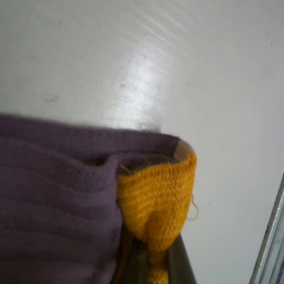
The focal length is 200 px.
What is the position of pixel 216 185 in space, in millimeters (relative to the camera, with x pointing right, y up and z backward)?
(54, -29, -138)

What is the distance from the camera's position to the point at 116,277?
0.10 meters

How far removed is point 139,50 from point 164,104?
2.7 centimetres

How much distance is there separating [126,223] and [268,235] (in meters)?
0.20

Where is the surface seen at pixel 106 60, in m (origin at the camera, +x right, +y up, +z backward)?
(-0.014, 0.031, -0.080)

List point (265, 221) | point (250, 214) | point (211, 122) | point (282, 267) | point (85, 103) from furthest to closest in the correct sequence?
1. point (282, 267)
2. point (265, 221)
3. point (250, 214)
4. point (211, 122)
5. point (85, 103)

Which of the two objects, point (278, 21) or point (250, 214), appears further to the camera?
point (250, 214)

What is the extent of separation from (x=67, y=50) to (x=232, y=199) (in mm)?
149

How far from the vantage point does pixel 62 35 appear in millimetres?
71

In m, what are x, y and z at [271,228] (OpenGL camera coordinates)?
(0.139, -0.087, -0.204)

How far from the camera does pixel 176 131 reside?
107mm

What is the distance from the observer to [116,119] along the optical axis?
3.50 inches

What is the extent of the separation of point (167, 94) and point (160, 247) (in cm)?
6.5

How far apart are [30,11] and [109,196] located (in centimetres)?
6.7

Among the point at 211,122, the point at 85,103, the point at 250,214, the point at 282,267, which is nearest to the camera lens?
the point at 85,103

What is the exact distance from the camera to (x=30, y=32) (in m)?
0.07

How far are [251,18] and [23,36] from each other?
0.13m

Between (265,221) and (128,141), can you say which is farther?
(265,221)

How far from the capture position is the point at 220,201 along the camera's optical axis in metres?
0.14

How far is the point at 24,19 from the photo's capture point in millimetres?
65

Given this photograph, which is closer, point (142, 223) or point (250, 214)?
point (142, 223)

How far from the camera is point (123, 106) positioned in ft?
0.29

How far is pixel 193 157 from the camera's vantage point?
8.7 cm
